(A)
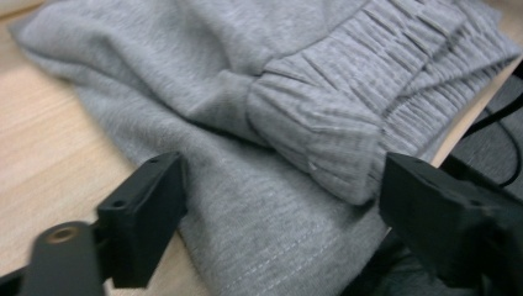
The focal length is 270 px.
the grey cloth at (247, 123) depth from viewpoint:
3.9 in.
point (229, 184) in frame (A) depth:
3.4 in.
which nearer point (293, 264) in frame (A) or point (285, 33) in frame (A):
Point (293, 264) in frame (A).
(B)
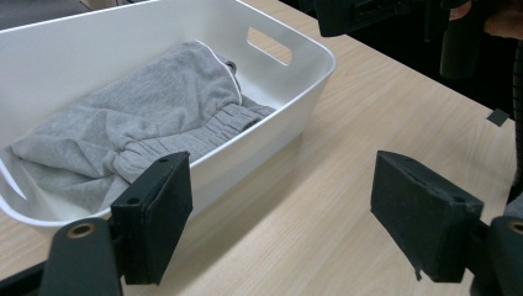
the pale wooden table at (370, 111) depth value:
14.6 in.
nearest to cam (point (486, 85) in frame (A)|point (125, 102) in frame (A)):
Point (125, 102) in frame (A).
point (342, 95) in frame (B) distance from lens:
15.2 in.
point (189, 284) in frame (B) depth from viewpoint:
7.8 in.
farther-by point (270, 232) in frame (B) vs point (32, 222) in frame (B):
4.5 in.
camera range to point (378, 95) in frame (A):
4.5 in.
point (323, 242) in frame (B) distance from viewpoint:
9.3 in.
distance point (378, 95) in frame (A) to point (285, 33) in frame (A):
2.0 in.
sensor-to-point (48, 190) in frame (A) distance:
4.1 in.
